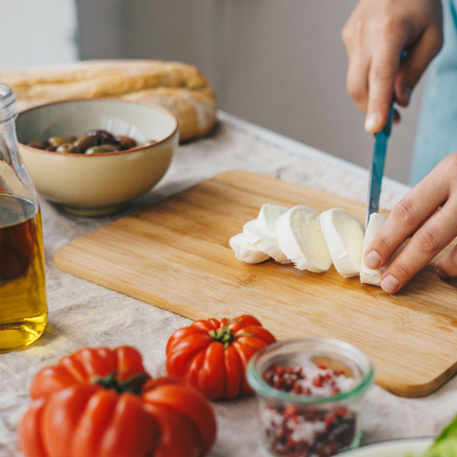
[INFO] width of the bowl with olives @ (95, 152) in scene: 13.8 cm
[INFO] the knife @ (379, 165) distance from lens: 91.1 cm
